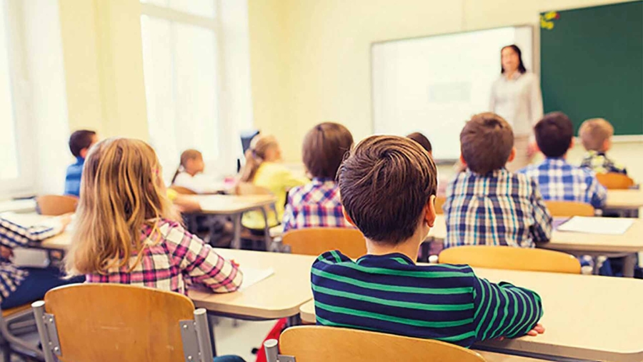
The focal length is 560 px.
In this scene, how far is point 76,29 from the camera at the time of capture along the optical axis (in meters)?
4.06

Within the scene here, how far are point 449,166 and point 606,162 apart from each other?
1957 millimetres

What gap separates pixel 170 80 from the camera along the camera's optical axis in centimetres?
539

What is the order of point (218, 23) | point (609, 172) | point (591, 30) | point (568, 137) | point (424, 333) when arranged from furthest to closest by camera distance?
point (218, 23) > point (591, 30) > point (609, 172) > point (568, 137) > point (424, 333)

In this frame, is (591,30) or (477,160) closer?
(477,160)

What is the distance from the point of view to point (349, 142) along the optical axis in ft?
8.23

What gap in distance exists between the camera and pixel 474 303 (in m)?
1.03

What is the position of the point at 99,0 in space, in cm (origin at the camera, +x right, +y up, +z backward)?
(-168, 136, -423)

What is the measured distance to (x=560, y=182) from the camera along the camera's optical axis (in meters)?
2.95

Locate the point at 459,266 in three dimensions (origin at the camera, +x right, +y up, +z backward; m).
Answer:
(0.26, -0.16, -1.06)

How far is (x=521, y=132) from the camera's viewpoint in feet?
15.9

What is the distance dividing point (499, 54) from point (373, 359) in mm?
4882

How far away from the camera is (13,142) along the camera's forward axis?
13.5ft

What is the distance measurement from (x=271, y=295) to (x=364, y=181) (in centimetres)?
63

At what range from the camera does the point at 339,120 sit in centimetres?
634

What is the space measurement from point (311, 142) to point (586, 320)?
1.45 m

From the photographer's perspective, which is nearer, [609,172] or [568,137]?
[568,137]

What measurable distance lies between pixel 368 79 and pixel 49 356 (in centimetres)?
500

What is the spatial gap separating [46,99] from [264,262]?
2.93m

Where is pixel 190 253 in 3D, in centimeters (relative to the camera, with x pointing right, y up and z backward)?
(-38, -21, -162)

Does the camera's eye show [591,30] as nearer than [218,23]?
Yes

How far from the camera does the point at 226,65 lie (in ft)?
20.0

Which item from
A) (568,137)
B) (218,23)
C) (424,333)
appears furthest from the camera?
(218,23)
